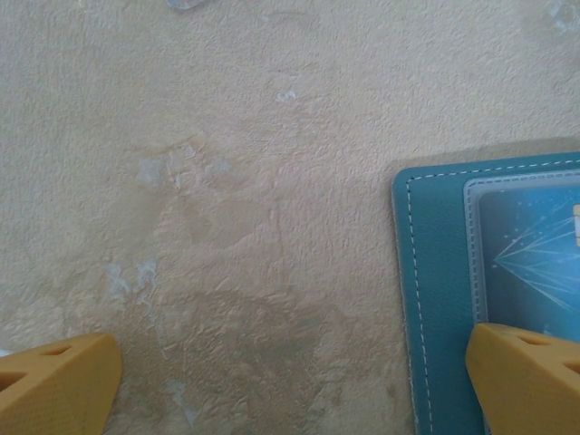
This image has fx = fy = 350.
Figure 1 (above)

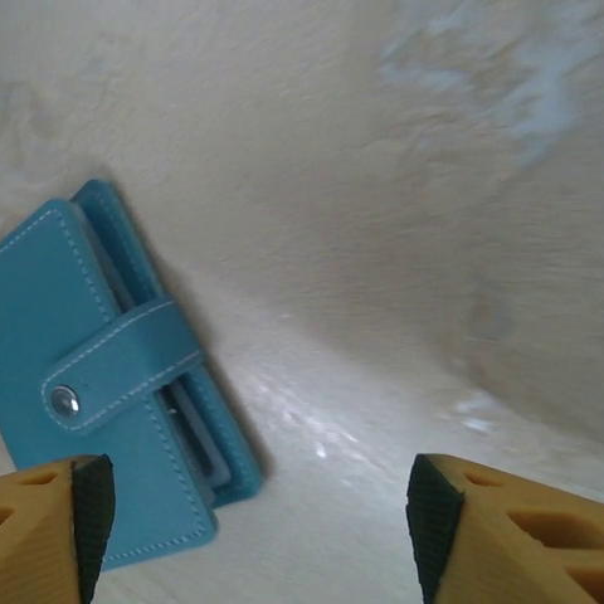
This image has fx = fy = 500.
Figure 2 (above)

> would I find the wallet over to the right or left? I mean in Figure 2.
left
